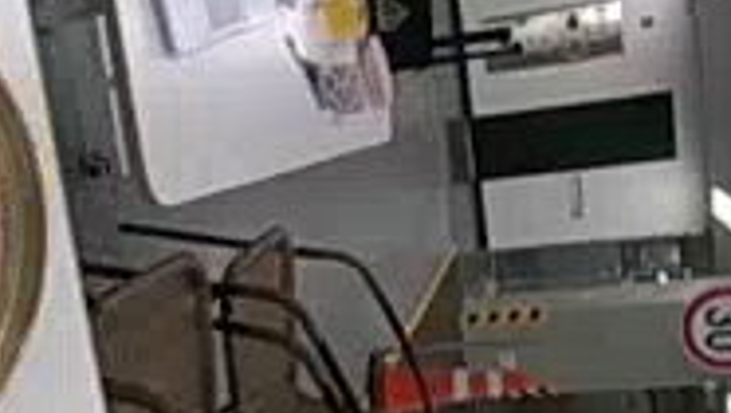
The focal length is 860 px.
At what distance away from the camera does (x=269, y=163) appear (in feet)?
3.59

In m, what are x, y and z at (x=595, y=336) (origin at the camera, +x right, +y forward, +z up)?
(1.393, 5.233, -0.796)

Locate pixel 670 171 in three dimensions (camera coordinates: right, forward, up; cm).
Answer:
(295.8, 844.7, 33.7)

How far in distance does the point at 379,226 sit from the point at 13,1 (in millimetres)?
4545

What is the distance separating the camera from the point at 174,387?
135.7cm

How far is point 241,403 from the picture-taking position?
1627 mm

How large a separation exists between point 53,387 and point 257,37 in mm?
755

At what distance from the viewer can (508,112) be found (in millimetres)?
8779

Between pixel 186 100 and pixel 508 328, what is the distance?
479.4 cm

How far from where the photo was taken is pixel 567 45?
8565 millimetres

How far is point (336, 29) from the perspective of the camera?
1462mm

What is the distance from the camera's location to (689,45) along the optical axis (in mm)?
8244

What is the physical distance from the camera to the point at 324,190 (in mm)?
3986

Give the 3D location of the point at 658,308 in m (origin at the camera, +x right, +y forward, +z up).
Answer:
(1.715, 5.067, -0.607)

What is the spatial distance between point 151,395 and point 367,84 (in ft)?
2.48

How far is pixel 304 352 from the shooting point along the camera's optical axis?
1.49m
